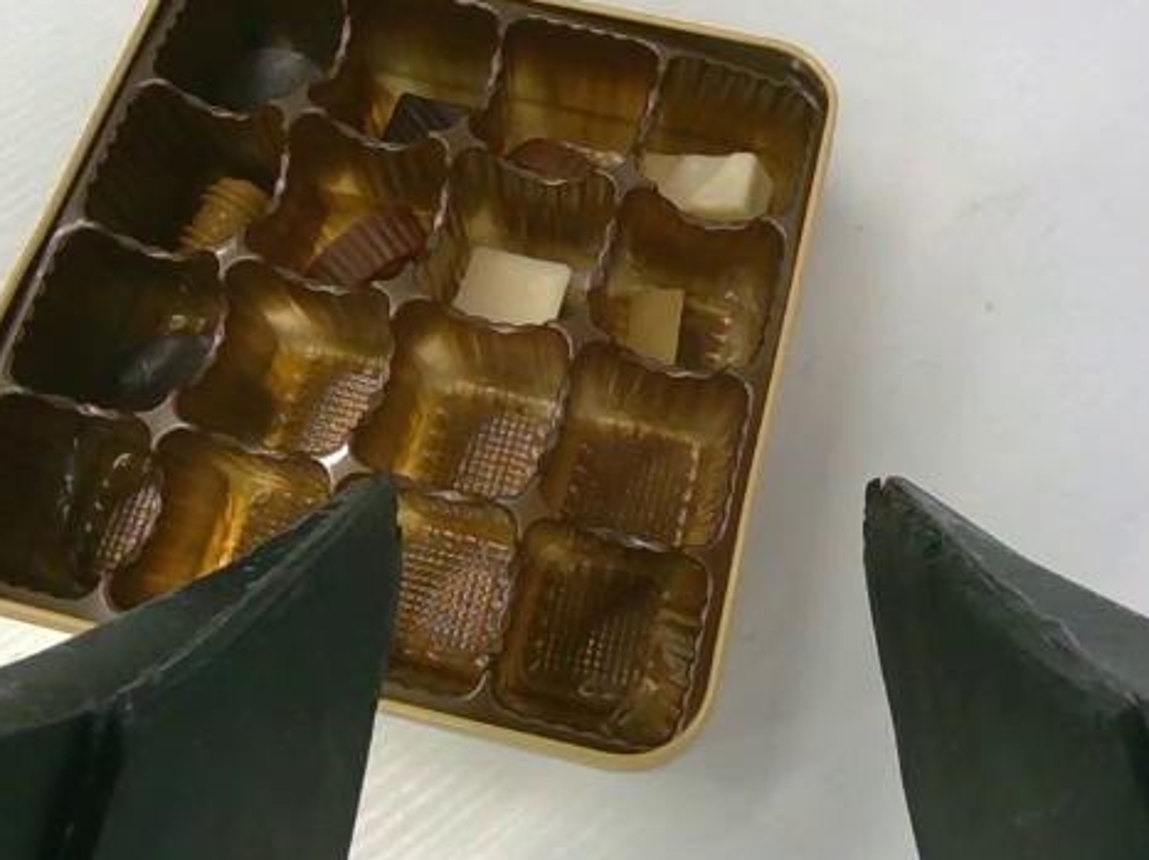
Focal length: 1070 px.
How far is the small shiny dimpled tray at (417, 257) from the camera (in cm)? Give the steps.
Real size ≈ 17.7 cm
Opposite edges: (30, 246), (766, 422)
Size in pixels = √((766 − 30)² + (422 − 246)²) = 757 px
Depth = focal length × real size / size in pixels = 1070 × 17.7 / 757 = 25.0 cm
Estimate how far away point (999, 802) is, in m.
0.093
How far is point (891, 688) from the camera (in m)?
0.134
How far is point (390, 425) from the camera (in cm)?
26.0
